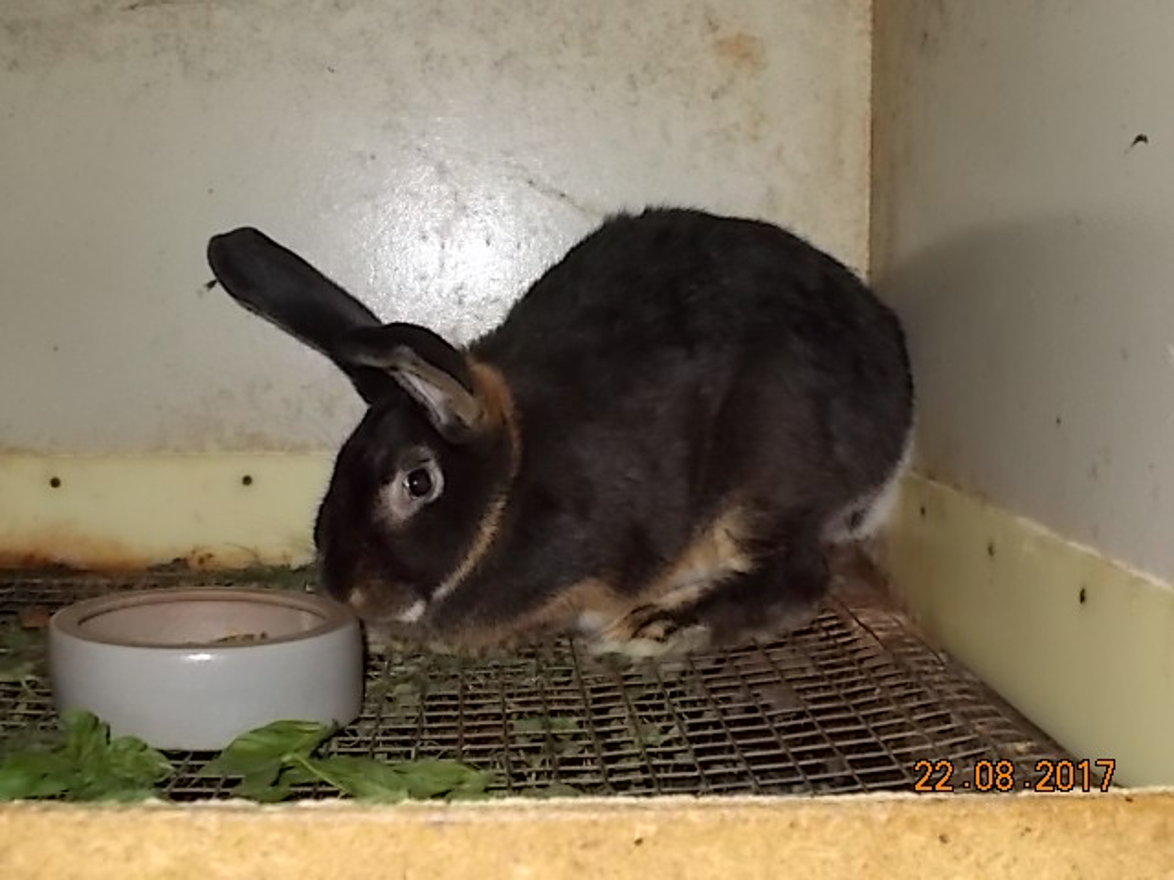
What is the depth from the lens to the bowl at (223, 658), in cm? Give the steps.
Opposite edges: (48, 668), (363, 668)
Actual size across the line of sight: about 14.7 cm
Size in pixels = 363 - 48 = 315 px
Focal length: about 1700 px
Distance from the camera = focal length * actual size / size in pixels = 1700 * 14.7 / 315 = 79.3 cm
